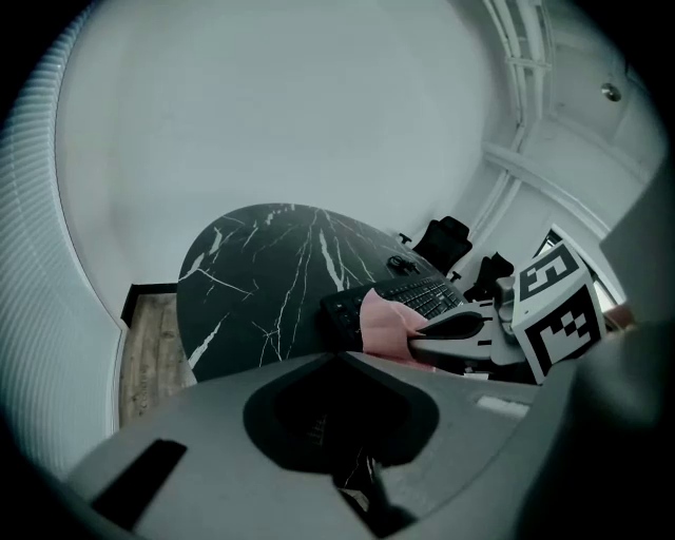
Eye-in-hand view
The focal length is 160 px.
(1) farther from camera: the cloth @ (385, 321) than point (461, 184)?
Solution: nope
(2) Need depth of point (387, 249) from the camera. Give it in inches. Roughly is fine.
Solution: That's 22 inches.
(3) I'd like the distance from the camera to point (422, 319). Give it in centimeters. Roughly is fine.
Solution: I'd say 20 centimeters.
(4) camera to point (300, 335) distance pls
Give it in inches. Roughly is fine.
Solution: 7 inches.
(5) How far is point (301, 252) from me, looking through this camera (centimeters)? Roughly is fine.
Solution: It's 32 centimeters away.
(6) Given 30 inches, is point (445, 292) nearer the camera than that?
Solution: yep
